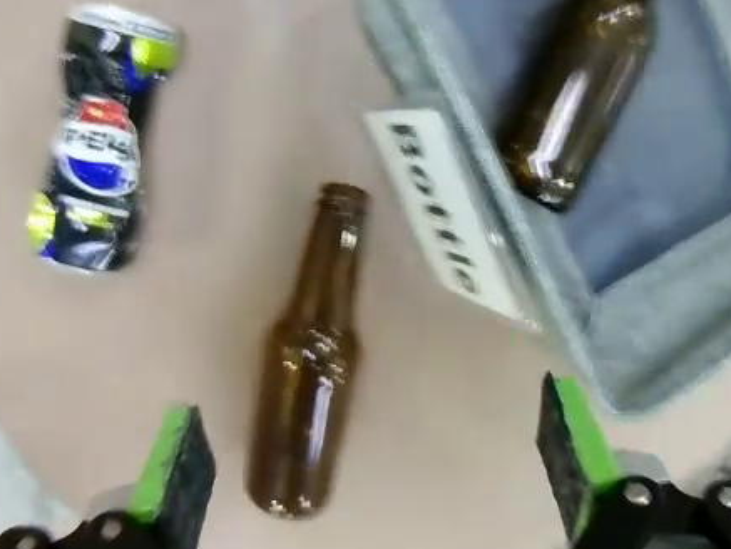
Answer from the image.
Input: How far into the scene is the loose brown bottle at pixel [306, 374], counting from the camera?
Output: 12.3 inches
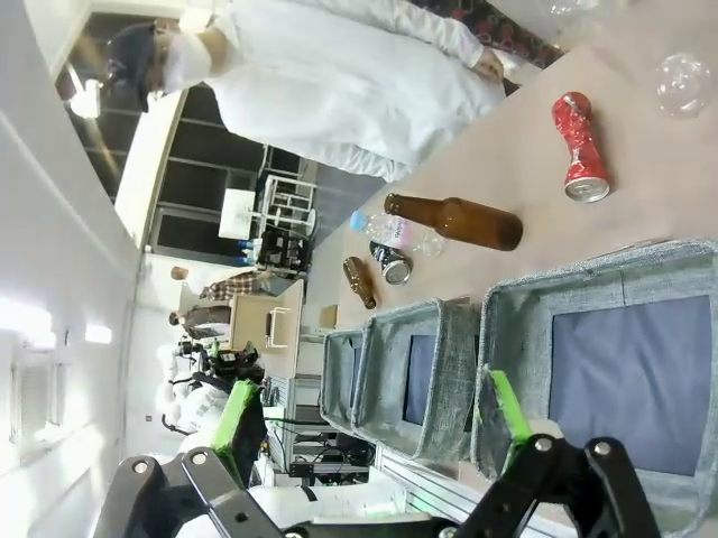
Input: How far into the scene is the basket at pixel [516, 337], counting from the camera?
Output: 18.3 inches
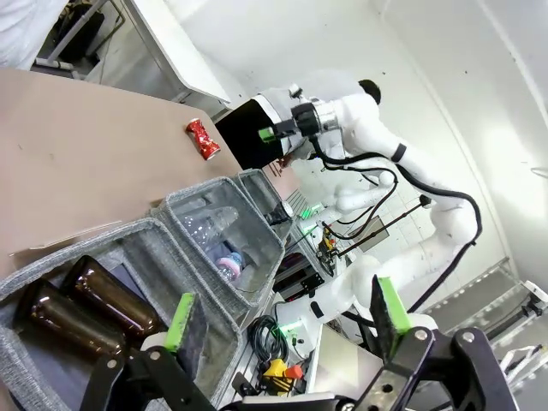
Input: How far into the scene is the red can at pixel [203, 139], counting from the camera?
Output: 34.5 inches
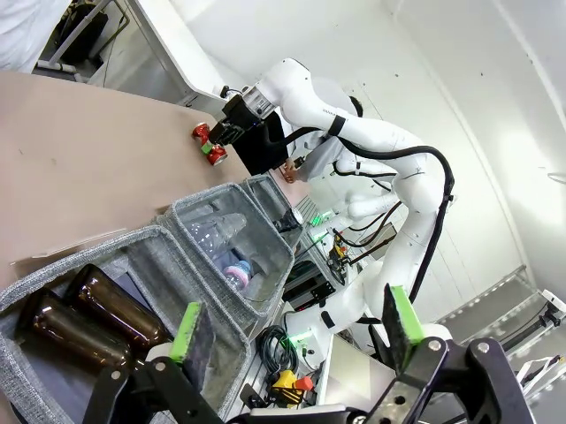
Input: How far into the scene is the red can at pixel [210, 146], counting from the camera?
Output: 34.2 inches
